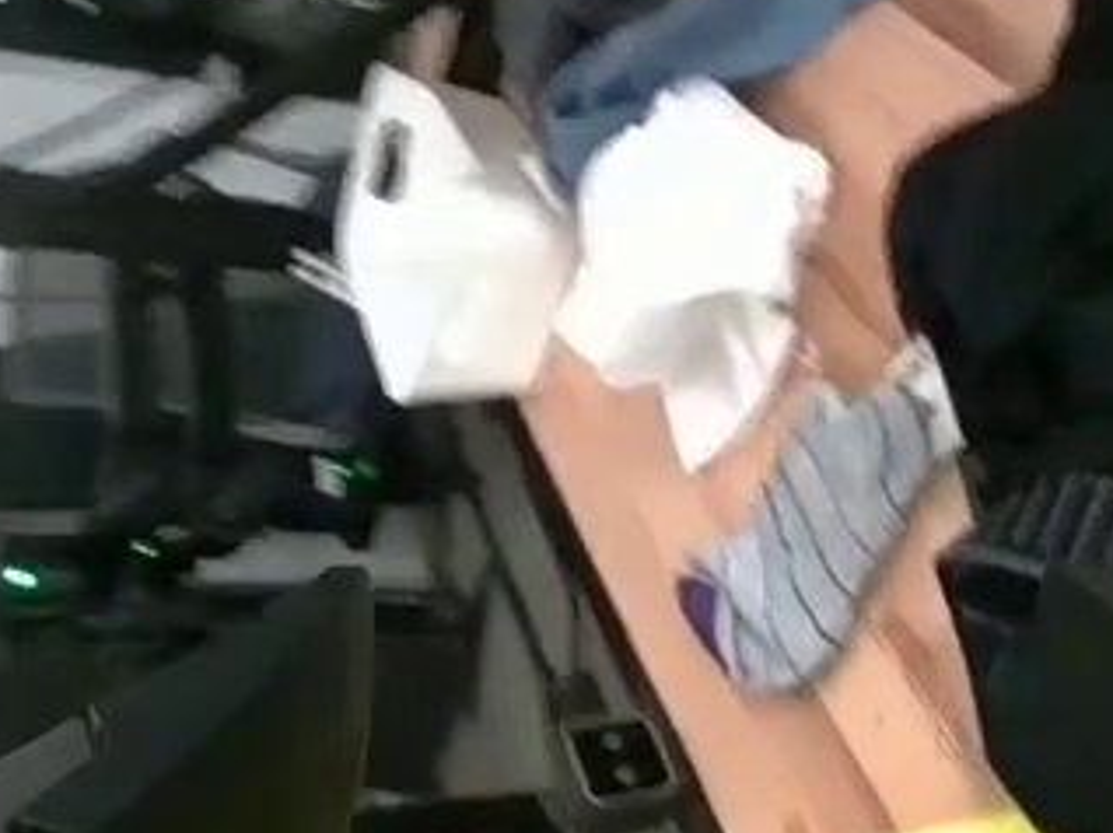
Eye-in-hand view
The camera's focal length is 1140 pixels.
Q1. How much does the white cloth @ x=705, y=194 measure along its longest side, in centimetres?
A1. I'd say 13.0 centimetres.

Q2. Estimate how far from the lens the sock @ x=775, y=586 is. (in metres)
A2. Somewhere near 0.446 metres.

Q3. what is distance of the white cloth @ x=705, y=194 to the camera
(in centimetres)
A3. 42.4 centimetres, roughly.

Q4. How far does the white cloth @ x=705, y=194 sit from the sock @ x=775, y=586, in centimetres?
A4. About 15.4 centimetres apart.

